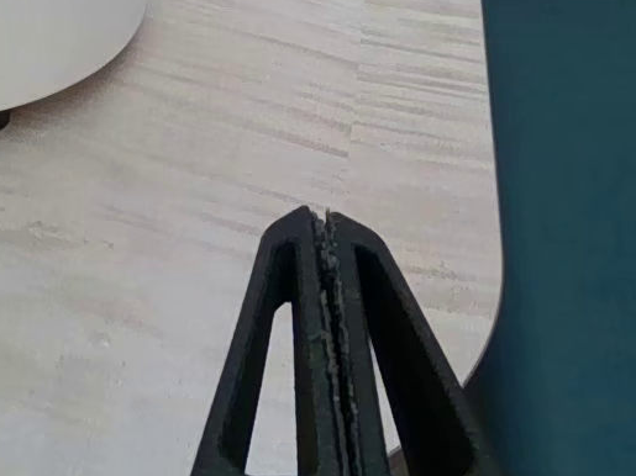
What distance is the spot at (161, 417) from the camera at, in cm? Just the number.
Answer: 24
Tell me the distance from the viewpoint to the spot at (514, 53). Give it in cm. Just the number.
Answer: 99
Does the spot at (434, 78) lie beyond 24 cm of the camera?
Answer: yes
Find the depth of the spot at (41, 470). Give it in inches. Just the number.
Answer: 9
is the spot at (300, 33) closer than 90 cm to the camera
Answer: yes
